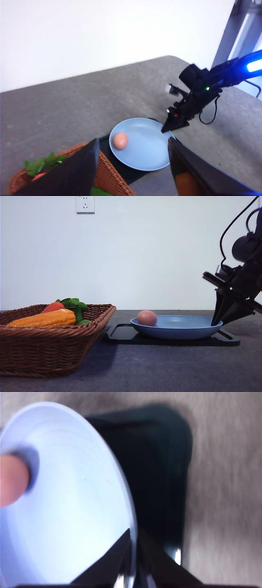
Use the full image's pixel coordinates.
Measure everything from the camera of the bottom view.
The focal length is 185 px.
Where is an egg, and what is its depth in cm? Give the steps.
Position in the image: (13, 480)
Opposite edges: (14, 455), (14, 501)
Span in the image = 501 − 455 = 46 px
Actual span ≈ 4.3 cm
Distance = focal length × actual span / span in the image = 185 × 4.3 / 46 = 17.3 cm
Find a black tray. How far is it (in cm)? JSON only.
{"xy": [164, 473], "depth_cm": 12.3}
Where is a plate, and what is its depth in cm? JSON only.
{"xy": [73, 506], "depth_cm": 16.4}
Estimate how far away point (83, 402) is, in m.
0.157
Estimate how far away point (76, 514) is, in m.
0.163
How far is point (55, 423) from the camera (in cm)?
14.7
